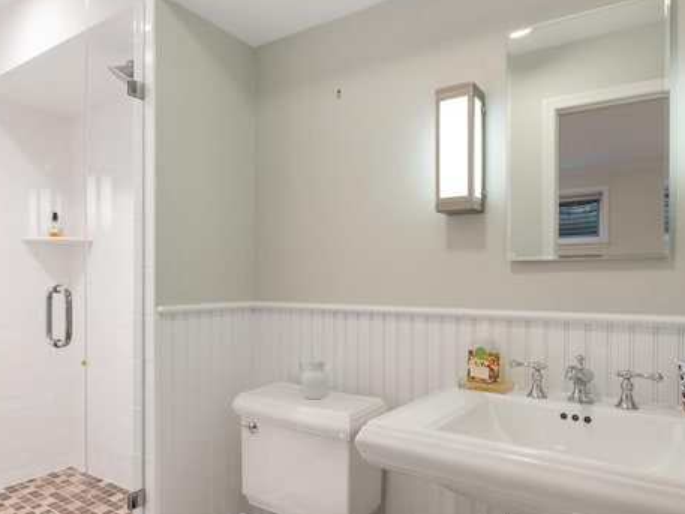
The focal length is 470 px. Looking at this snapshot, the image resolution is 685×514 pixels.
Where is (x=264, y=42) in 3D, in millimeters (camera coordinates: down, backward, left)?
(-943, -2133, 339)

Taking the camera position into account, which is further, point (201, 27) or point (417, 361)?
point (201, 27)

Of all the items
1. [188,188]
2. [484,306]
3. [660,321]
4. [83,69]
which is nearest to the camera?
[660,321]

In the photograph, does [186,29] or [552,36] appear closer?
[552,36]

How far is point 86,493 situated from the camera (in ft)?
6.88

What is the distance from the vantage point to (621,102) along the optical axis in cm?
132

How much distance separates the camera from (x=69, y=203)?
2627 millimetres

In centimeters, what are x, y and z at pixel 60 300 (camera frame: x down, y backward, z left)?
(25, -269, 157)

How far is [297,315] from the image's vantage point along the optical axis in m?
1.96

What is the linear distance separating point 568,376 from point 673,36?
0.98 m

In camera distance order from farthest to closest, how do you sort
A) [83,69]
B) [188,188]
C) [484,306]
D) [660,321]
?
[83,69] > [188,188] > [484,306] > [660,321]

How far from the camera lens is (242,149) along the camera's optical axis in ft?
6.83

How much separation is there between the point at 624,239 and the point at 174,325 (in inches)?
60.1

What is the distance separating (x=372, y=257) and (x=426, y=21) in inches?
33.9

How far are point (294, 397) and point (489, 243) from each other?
0.89 m

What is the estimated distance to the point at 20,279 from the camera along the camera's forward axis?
280 centimetres

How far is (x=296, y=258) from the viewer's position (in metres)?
2.00

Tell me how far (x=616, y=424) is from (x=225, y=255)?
1.52 meters

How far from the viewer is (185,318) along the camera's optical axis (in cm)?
179

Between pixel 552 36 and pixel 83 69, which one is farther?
pixel 83 69

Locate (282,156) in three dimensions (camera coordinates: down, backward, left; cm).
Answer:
(-43, -206, 26)

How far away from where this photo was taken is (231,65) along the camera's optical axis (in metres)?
2.06

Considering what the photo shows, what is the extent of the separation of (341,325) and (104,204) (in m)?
1.01
